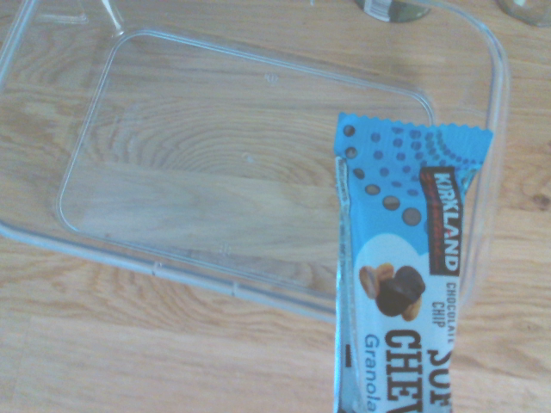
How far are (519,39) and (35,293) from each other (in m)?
0.386

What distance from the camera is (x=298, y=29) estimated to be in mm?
394

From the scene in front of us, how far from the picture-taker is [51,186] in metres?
0.362

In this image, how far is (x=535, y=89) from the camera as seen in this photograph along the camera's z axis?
14.96 inches

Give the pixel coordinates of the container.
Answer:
[494,129]

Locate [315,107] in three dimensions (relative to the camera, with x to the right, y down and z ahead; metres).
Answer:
(0.029, -0.073, 0.376)

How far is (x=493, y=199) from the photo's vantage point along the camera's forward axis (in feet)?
1.171

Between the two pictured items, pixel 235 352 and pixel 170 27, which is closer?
pixel 235 352

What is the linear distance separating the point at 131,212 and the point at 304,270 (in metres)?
0.124

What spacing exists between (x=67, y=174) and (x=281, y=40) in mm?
182

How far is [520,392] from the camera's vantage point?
322mm

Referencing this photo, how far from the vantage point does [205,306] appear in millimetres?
339

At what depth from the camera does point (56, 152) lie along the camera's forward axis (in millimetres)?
368

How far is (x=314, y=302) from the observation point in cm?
34.0

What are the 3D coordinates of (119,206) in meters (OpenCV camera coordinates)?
(-0.106, -0.001, 0.357)

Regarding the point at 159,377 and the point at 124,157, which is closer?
the point at 159,377

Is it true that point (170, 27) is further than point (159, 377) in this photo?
Yes

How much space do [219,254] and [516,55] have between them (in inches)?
10.27
